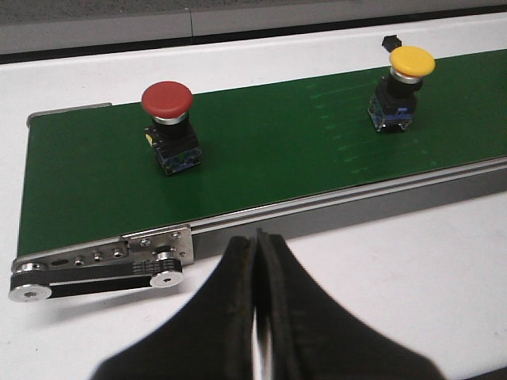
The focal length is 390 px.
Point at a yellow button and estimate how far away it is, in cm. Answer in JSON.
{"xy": [410, 61], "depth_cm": 33.1}
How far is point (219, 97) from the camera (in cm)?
40.7
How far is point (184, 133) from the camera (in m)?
0.315
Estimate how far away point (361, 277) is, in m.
0.376
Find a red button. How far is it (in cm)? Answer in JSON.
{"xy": [166, 99], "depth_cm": 28.8}
